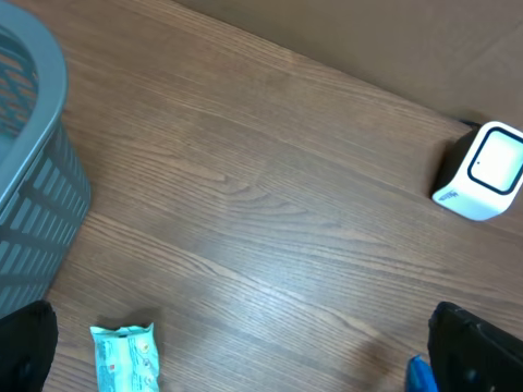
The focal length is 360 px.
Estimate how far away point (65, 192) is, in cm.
34.8
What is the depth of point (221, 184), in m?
0.517
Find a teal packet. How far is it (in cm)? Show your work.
Position in the image: (125, 347)
Edges: (96, 360), (158, 358)
Apparent span = √((158 − 96)² + (360 − 358)²) = 62 px
True span ≈ 7.3 cm
Depth = focal length × true span / apparent span = 360 × 7.3 / 62 = 42.4 cm
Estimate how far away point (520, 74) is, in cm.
48.9
